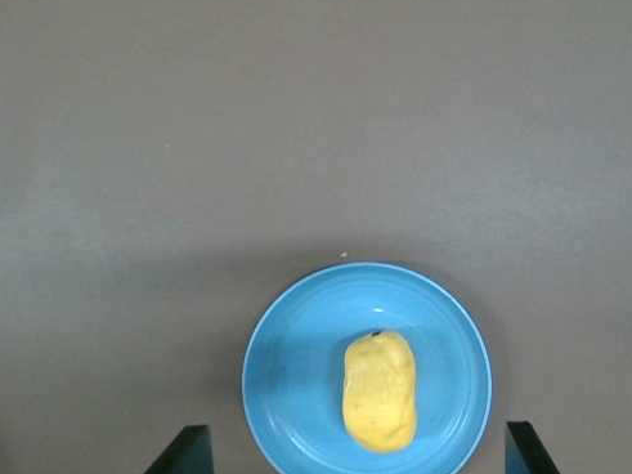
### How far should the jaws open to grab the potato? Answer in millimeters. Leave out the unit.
54

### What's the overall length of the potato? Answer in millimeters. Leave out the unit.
90

